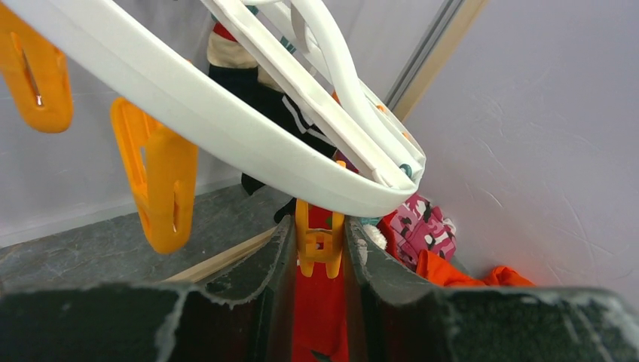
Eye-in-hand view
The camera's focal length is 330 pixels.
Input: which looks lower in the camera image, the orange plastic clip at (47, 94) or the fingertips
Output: The fingertips.
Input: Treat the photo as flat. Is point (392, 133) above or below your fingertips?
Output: Above.
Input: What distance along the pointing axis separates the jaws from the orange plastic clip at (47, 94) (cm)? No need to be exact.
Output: Approximately 3 centimetres.
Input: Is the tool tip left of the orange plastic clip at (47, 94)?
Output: No
